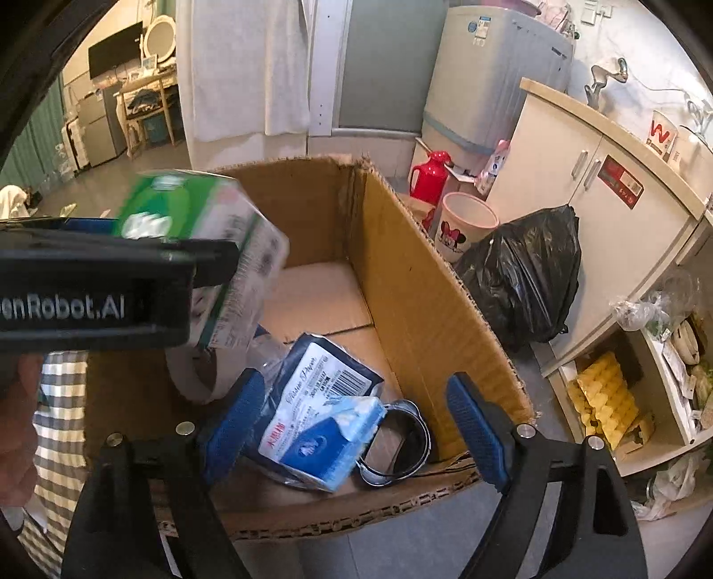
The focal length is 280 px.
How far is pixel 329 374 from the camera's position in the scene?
8.40 inches

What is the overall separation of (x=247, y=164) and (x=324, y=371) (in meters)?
0.199

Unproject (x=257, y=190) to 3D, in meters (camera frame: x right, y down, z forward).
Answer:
(-0.098, -0.108, 0.245)

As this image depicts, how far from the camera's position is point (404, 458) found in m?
0.208

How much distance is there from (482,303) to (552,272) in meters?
0.240

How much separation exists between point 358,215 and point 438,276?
14.2 centimetres

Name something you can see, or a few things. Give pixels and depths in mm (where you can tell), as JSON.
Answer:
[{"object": "dark tissue pack", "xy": [321, 379], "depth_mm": 210}, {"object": "metal ring", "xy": [397, 446]}]

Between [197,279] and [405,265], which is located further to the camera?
[405,265]

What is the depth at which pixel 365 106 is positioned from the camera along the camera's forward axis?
1143mm

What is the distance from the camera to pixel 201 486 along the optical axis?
4.8 cm

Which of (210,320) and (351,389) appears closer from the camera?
(210,320)

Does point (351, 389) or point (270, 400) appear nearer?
point (270, 400)

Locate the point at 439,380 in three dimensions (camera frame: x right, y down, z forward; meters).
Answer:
(0.061, 0.060, 0.191)

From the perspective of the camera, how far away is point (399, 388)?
0.262 metres

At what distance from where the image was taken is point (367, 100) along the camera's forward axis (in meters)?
1.117

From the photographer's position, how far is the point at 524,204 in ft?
2.638

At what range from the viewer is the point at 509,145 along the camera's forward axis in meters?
0.800

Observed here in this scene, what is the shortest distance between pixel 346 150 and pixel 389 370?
1348mm
